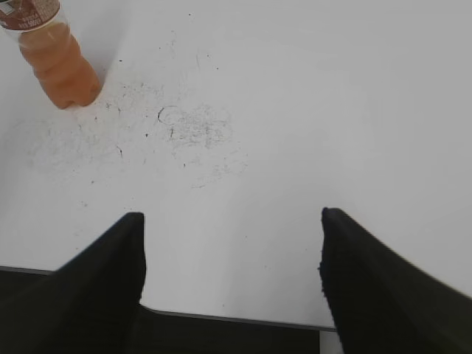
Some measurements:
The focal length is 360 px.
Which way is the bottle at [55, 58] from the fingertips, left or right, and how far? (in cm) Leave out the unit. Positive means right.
-17.6
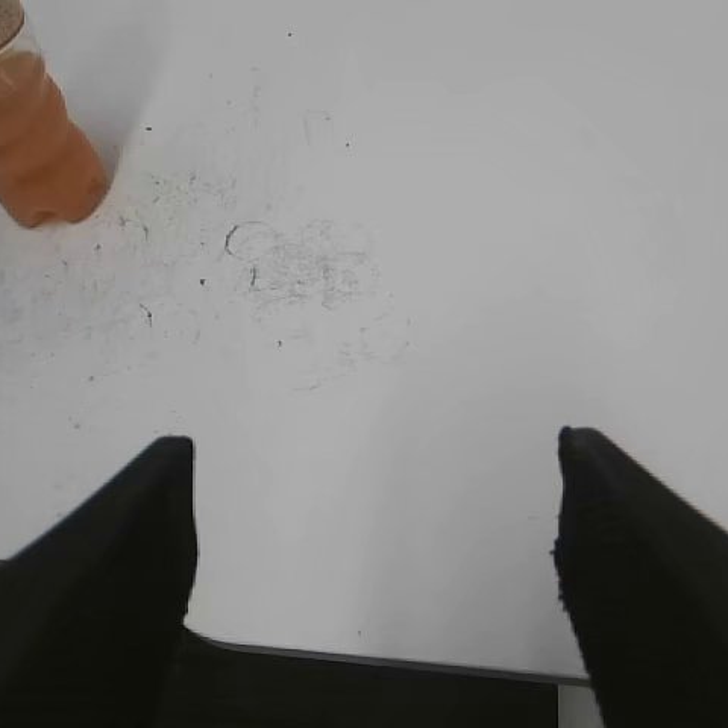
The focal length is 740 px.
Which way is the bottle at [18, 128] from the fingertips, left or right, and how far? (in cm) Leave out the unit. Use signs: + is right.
-17.4
